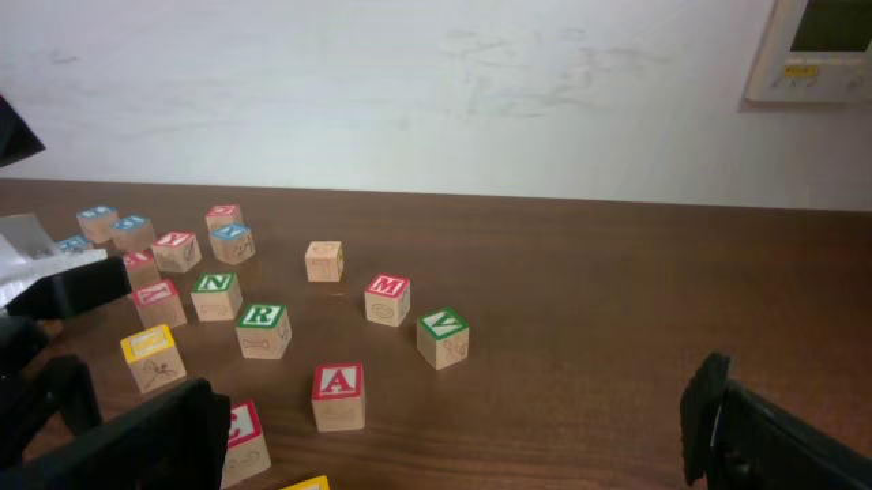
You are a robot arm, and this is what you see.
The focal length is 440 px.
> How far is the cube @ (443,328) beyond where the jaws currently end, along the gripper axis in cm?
20.1 cm ahead.
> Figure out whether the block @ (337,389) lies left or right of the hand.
Easy: left.
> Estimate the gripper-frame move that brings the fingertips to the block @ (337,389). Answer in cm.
You'd move 6.1 cm left, 12.8 cm down and 14.2 cm forward.
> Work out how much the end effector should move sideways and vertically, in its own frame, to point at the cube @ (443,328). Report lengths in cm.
The sideways and vertical offset from the gripper's axis to the cube @ (443,328) is 0.7 cm right and 12.3 cm down.
